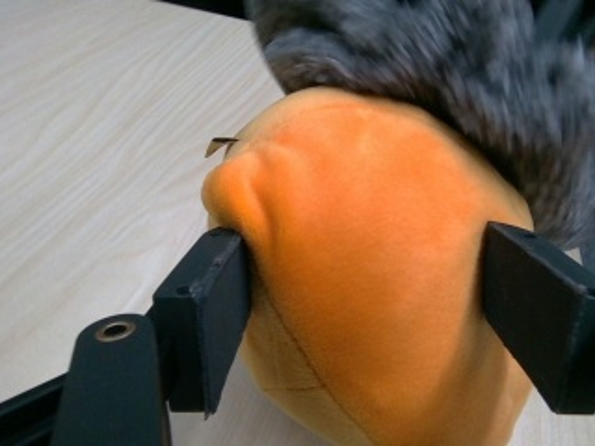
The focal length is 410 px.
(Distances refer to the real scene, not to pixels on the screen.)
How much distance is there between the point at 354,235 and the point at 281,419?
0.12 metres

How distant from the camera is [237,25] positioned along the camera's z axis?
0.44m

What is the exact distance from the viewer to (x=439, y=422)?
0.275 feet

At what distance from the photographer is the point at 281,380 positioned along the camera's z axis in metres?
0.09

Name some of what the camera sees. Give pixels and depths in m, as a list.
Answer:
- orange plush toy [374, 270]: 0.081 m

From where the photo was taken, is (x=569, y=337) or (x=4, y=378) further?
(x=4, y=378)

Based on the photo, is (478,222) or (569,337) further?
(478,222)

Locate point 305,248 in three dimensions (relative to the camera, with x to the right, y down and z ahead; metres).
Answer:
(0.002, 0.005, 0.084)

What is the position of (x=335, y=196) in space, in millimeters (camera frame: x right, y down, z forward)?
(8, -6, 84)

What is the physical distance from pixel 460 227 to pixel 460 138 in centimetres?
3.4

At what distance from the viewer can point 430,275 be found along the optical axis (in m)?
0.08

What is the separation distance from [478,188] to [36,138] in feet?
0.96

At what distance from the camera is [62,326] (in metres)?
0.19

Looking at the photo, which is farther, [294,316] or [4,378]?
[4,378]

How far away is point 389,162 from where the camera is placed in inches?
3.98

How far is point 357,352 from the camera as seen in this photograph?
0.08 meters

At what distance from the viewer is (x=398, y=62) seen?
0.10 m

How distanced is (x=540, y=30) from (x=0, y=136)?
1.044 feet
